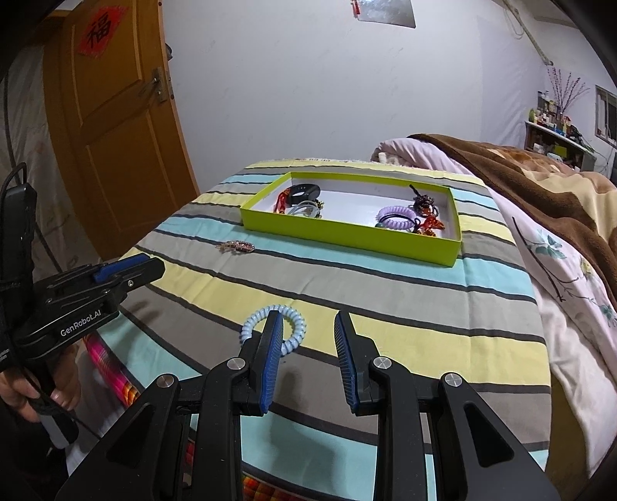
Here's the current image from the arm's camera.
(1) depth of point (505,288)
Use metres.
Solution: about 0.184 metres
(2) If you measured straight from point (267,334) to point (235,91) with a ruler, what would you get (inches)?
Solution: about 55.2 inches
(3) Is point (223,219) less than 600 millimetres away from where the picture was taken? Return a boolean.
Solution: true
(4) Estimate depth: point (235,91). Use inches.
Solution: about 40.9 inches
